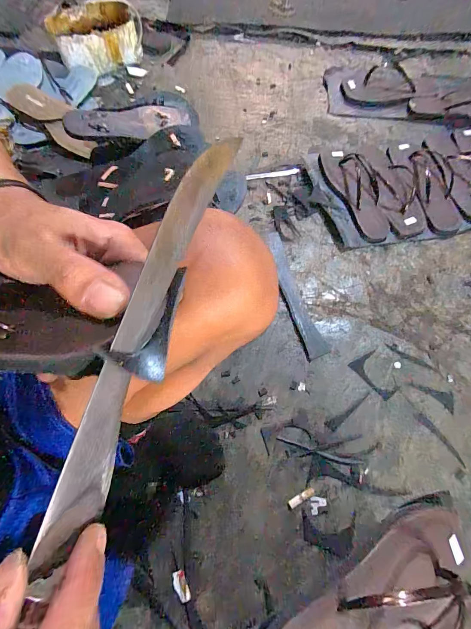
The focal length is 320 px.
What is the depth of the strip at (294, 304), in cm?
59.1
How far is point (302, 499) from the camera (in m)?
0.462
